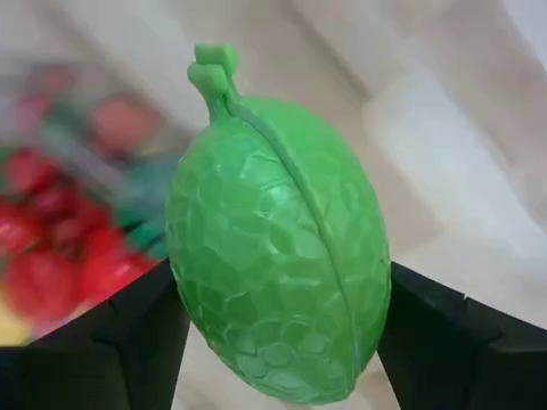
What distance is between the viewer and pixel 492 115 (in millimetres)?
209

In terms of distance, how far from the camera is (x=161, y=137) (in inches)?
9.18

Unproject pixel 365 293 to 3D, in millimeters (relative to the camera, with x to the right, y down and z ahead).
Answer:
(18, 17, 73)

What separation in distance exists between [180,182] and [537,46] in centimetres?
20.5

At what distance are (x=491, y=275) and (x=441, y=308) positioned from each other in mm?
210

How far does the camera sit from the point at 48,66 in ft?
0.72

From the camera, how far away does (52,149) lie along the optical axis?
0.24 meters

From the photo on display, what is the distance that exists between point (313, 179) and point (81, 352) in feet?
0.15

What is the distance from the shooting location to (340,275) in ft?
0.23

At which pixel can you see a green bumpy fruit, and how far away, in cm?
(277, 246), 6.7 cm

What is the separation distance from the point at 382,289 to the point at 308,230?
0.95 inches

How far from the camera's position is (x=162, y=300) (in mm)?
75

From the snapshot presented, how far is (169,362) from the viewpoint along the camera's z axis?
0.08m

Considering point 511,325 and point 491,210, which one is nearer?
point 511,325

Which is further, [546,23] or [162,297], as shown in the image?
[546,23]

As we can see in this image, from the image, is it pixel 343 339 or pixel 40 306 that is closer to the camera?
pixel 343 339

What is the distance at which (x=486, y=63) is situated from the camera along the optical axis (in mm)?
199

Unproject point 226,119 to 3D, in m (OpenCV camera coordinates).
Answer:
(-0.010, -0.018, 0.077)
